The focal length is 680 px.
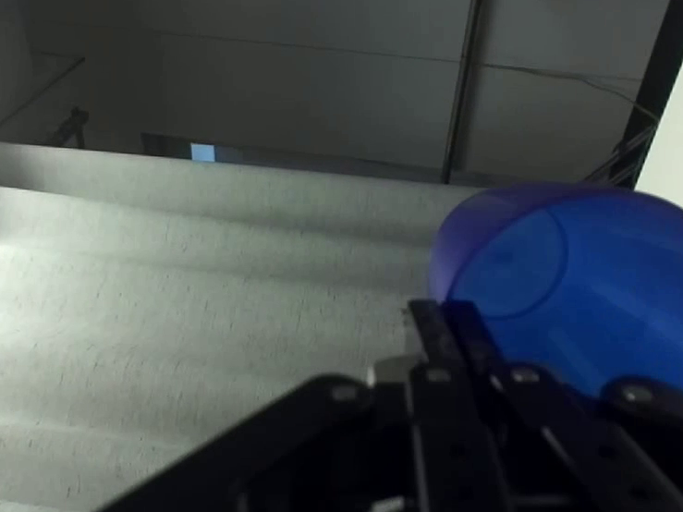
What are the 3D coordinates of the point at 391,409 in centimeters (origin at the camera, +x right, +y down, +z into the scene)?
(0.9, 2.8, 12.6)

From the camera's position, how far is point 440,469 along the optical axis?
0.309 ft

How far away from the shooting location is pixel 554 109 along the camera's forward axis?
10.355ft

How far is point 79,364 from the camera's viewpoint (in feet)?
4.61

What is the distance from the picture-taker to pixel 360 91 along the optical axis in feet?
10.24

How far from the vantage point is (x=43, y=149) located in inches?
77.40

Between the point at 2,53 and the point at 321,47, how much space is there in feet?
4.35

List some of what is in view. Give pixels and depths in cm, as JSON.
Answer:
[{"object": "blue cup", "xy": [635, 293], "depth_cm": 18.6}]

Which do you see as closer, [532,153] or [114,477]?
[114,477]

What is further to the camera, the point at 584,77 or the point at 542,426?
the point at 584,77

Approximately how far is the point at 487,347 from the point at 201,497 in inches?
2.84

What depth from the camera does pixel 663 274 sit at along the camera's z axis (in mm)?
181

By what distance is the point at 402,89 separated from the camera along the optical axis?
10.200 ft

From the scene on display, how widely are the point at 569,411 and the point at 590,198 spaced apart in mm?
89

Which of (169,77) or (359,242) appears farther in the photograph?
(169,77)

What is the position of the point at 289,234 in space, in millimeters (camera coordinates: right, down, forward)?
(-134, -56, 1731)

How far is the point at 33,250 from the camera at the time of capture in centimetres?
165.7

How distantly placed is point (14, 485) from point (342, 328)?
0.72 meters
